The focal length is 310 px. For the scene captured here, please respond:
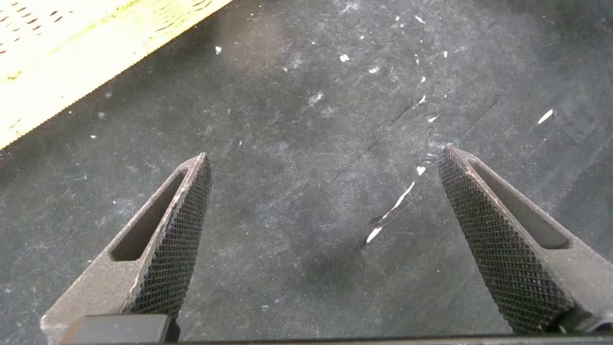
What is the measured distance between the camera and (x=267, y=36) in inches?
10.27

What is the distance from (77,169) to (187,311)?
0.133 meters

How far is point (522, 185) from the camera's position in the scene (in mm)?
293

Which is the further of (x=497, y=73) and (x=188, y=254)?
(x=497, y=73)

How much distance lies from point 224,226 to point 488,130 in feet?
0.840

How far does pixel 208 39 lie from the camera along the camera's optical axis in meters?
0.251

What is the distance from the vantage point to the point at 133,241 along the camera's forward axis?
7.6 centimetres

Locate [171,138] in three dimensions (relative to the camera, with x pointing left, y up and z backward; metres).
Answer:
(0.099, 0.025, -0.240)

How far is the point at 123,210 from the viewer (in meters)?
0.229

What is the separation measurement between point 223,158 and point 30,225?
142mm

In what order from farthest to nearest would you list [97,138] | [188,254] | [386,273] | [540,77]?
[540,77]
[386,273]
[97,138]
[188,254]

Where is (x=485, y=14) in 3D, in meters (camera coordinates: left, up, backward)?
(-0.184, 0.155, -0.304)

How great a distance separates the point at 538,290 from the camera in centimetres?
7.4

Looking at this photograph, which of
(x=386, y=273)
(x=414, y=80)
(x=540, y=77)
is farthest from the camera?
(x=540, y=77)

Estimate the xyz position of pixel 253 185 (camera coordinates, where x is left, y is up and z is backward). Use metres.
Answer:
(0.037, -0.011, -0.248)

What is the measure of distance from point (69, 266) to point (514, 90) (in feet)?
1.353

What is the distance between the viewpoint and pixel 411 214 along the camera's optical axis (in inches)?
10.61

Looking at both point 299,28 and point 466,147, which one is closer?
point 299,28

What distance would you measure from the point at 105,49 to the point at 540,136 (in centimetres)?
38.2

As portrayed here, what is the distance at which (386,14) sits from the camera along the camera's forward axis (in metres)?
0.284

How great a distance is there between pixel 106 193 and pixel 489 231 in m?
0.242

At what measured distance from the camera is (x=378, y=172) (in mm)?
268

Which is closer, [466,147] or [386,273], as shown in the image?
[386,273]
